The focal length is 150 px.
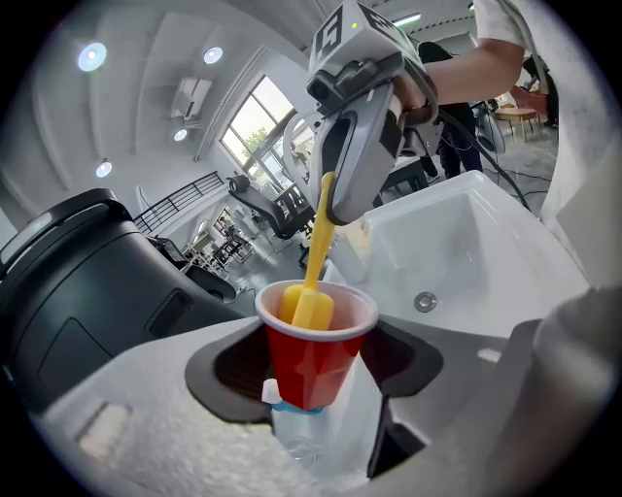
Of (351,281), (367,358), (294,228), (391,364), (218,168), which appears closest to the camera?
(391,364)

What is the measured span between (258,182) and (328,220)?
6142 mm

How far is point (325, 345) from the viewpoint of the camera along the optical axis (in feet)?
0.215

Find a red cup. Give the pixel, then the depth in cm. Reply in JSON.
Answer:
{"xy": [314, 348], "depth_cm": 6.6}

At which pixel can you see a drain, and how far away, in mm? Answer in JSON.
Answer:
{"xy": [426, 303], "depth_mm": 317}

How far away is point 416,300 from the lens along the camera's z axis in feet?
1.114

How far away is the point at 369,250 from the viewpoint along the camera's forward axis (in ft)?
1.180

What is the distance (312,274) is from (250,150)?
613.1 cm

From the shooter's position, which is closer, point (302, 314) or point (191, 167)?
point (302, 314)

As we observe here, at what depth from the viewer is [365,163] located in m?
0.078

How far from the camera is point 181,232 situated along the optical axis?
13.295ft

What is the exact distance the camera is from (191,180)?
14.015ft

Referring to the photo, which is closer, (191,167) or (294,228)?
(294,228)

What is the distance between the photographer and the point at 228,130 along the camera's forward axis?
4161 millimetres

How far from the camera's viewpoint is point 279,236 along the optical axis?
1.357m

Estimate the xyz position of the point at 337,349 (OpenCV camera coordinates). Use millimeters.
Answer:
(13, 59, 69)

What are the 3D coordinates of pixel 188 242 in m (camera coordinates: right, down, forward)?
(-4.788, -0.041, 4.592)

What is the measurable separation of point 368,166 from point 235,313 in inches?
19.04

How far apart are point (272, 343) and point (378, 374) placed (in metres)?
0.077
